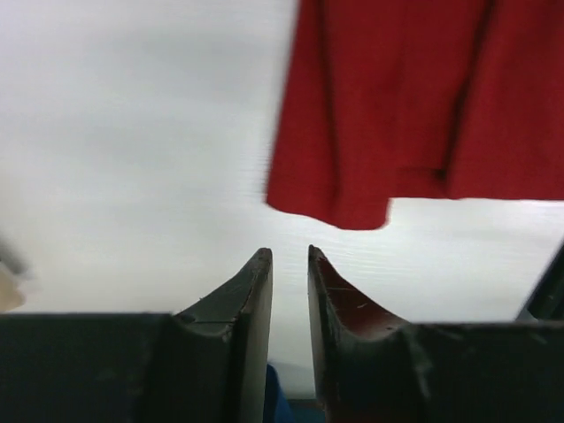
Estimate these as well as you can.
Let me know whether pixel (x=359, y=120) is farther from the camera than 10 inches.
(A) No
(B) Yes
Answer: A
whats closer to the camera pixel (x=382, y=174) or pixel (x=244, y=26)
(A) pixel (x=382, y=174)
(B) pixel (x=244, y=26)
Answer: B
Work out how far pixel (x=313, y=236) is from the camera's viewpoint.
(A) 15 inches
(B) 23 inches
(C) 10 inches
Answer: C
What is the range offset of pixel (x=71, y=303) behind pixel (x=475, y=193)?
(A) 6 inches
(B) 4 inches
(C) 2 inches
(D) 1 inch
Answer: C
So how far away from us is pixel (x=274, y=42) in this picture?
(A) 5 inches
(B) 7 inches
Answer: B
Estimate the real-world distance between pixel (x=71, y=303) and pixel (x=359, y=120).
(A) 18 inches
(B) 33 inches
(C) 58 inches
(D) 10 inches
Answer: D
What is the distance between pixel (x=382, y=174) and pixel (x=475, y=193), measured point to point?
(A) 3 inches
(B) 2 inches
Answer: A
